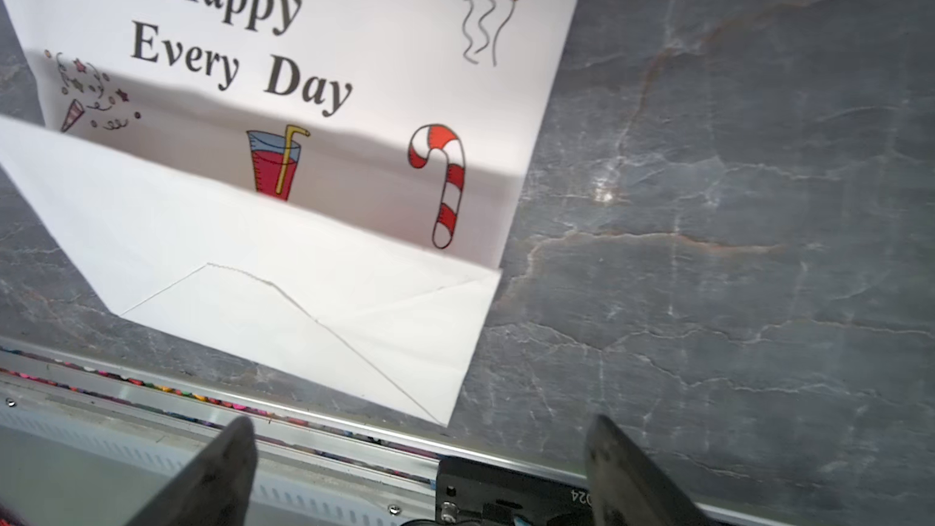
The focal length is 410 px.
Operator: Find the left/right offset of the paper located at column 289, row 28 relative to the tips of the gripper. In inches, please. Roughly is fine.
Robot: Left: 2 in
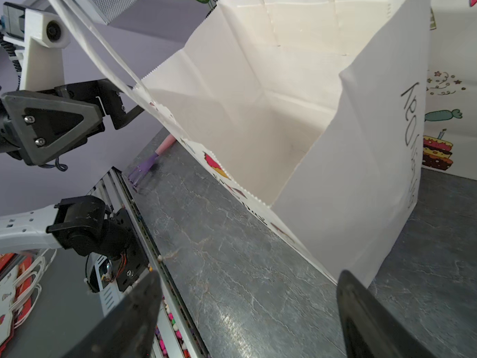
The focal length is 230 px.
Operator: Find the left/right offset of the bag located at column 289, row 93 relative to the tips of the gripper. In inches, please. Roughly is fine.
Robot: Right: 2 in
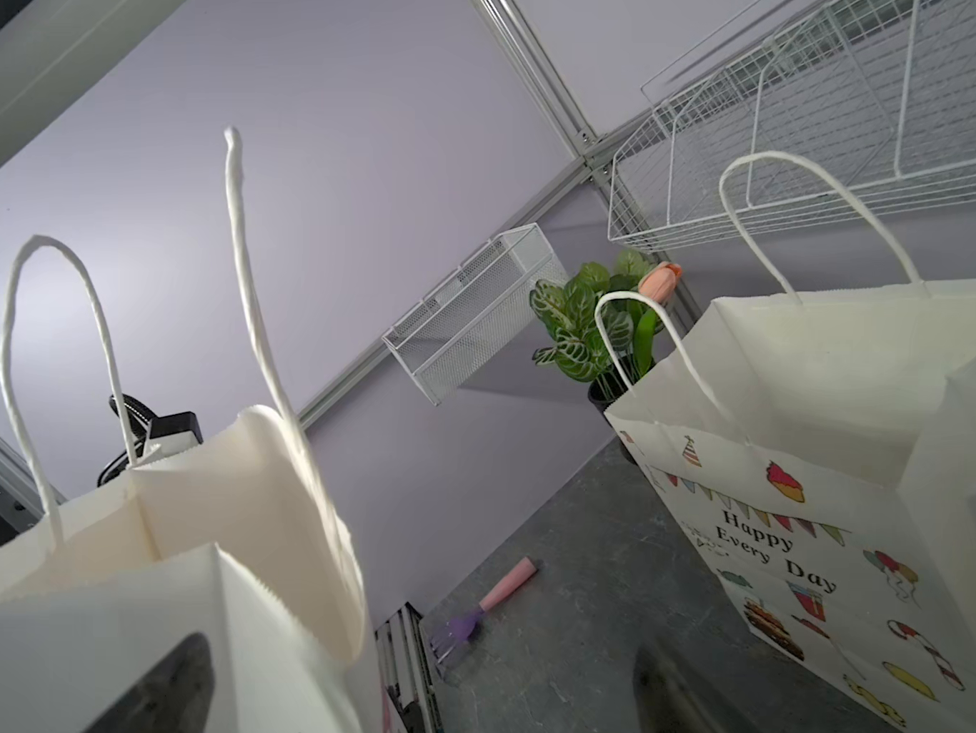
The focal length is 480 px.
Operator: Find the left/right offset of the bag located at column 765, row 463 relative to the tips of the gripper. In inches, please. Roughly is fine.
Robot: Right: 8 in
